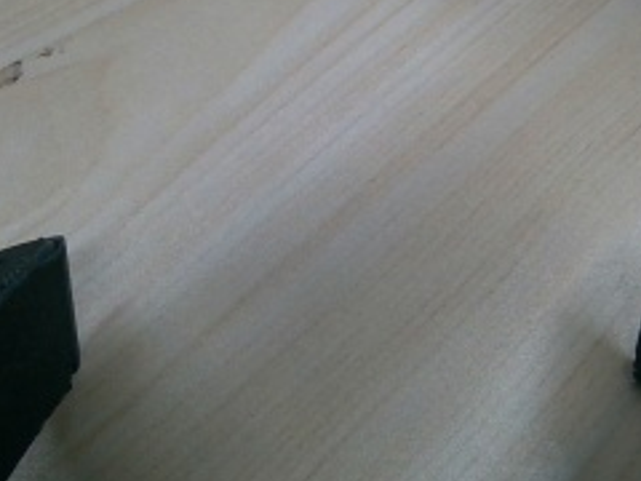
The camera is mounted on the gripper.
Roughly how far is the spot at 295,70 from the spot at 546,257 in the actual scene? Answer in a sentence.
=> Taking depth into account, the spot at 295,70 and the spot at 546,257 are 0.066 m apart.
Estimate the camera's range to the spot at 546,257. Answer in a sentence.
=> In this image, the depth of the spot at 546,257 is roughly 0.112 m.
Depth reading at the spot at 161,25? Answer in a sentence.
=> In camera coordinates, the spot at 161,25 has a depth of 0.132 m.
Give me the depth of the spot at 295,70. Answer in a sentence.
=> The scene depth at the spot at 295,70 is 0.128 m.
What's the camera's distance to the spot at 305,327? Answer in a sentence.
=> From where the picture was taken, the spot at 305,327 is about 0.105 m away.
